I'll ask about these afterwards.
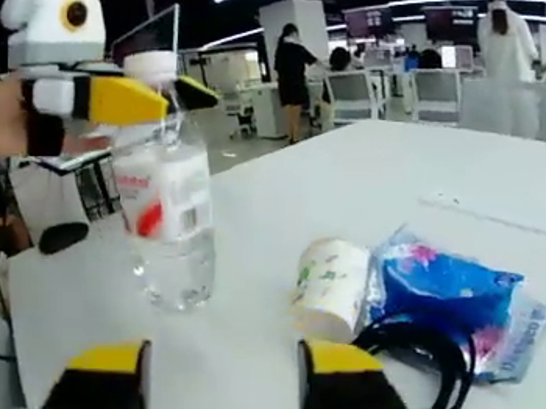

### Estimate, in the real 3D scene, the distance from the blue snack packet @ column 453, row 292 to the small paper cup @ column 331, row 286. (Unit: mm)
106

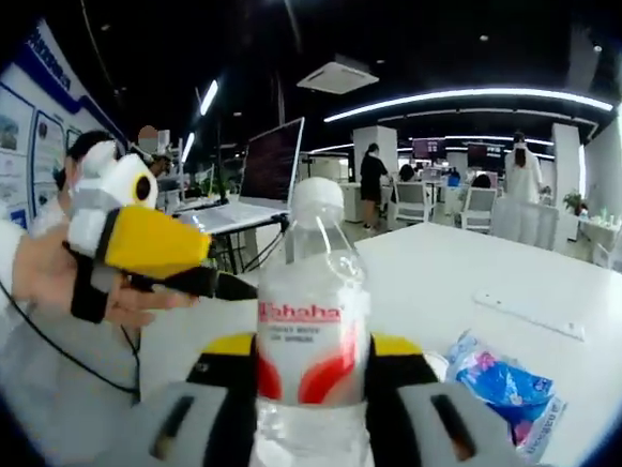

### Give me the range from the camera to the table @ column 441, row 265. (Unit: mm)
541

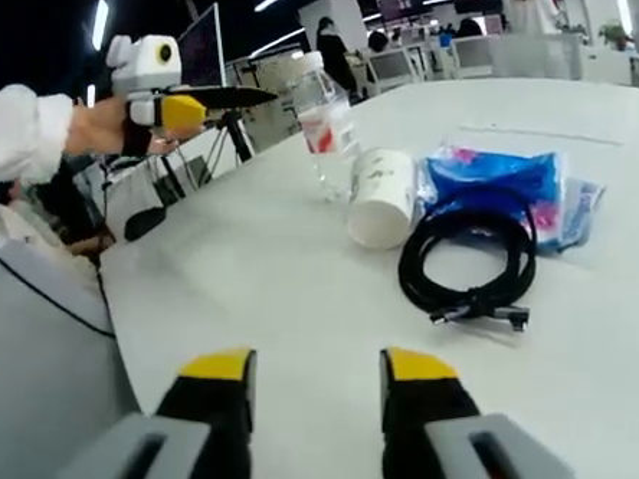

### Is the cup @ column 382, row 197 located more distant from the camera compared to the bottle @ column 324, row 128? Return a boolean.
False

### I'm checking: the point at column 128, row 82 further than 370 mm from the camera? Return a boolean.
False

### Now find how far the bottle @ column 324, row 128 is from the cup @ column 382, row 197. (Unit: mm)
124

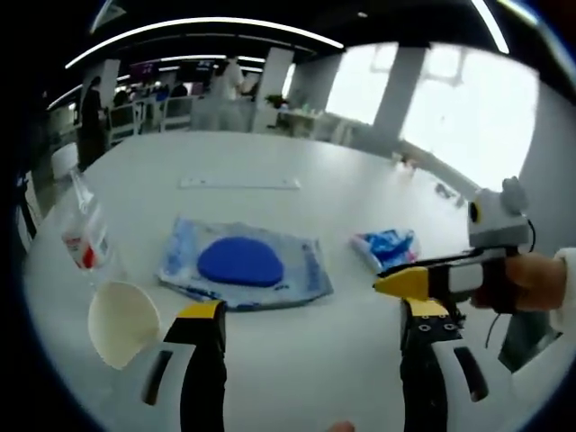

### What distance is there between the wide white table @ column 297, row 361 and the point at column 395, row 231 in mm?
325

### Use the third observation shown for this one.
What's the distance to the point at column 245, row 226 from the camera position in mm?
390

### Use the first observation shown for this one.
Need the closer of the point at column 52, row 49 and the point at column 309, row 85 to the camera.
point at column 52, row 49

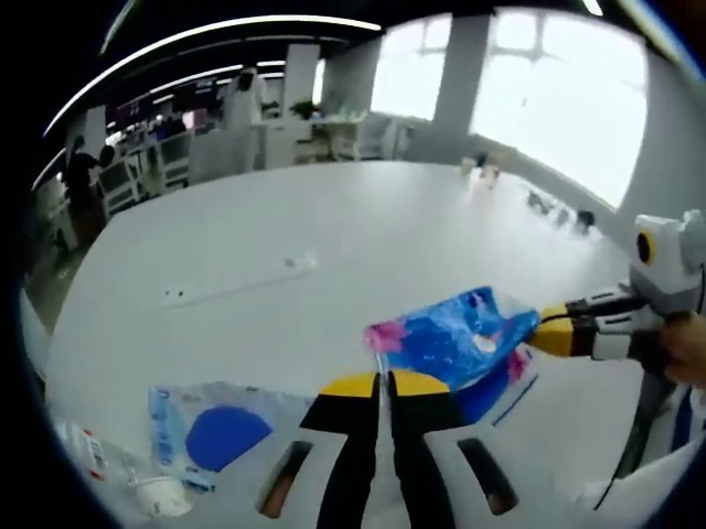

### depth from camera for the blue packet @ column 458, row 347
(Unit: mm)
145

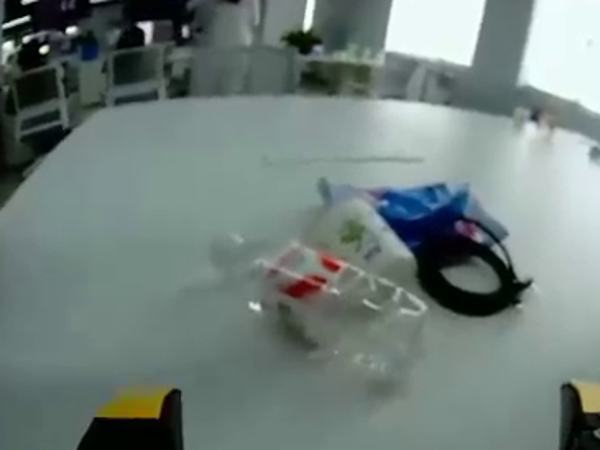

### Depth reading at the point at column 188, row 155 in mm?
564

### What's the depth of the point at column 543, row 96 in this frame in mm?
2138

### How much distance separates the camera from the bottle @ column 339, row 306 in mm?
222

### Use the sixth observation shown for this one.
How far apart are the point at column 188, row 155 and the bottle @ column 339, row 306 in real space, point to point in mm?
440

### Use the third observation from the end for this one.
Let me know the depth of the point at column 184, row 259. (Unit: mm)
202

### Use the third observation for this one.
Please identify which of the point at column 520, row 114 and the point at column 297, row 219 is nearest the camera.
point at column 297, row 219

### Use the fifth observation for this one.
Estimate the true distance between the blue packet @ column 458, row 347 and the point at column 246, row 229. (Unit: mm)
453

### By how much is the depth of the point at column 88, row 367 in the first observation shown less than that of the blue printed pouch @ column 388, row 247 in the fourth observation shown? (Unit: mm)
232

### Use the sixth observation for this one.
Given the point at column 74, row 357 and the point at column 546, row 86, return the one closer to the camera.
point at column 74, row 357

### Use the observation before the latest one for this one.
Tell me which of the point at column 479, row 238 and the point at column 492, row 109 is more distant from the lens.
point at column 492, row 109

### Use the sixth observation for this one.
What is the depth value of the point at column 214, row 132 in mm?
690

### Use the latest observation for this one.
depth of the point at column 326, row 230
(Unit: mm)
291

